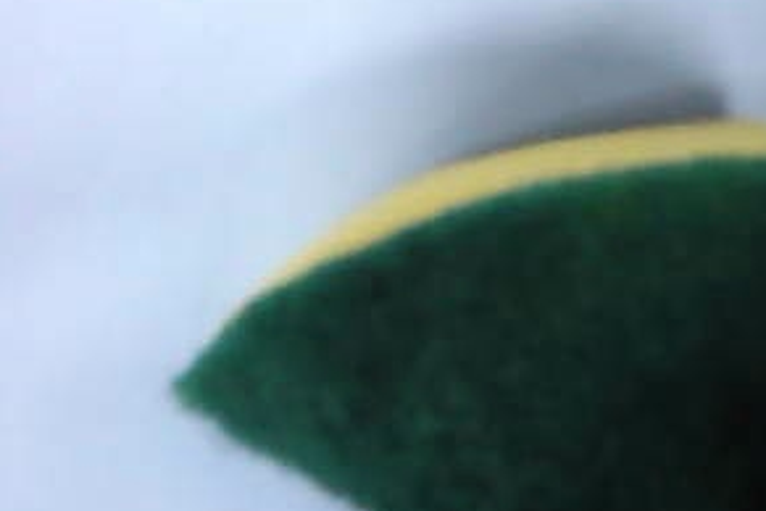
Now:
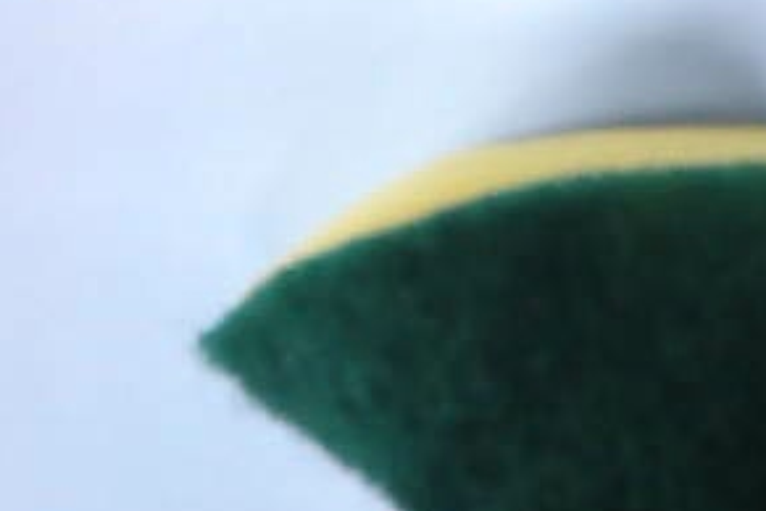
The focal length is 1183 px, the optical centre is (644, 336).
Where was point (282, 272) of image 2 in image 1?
moved
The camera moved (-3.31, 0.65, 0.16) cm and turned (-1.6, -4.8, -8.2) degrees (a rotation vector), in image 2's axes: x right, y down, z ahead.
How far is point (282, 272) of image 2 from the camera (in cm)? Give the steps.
Match in image 1: it moved, so can't triangulate
Estimated depth: about 10.2 cm
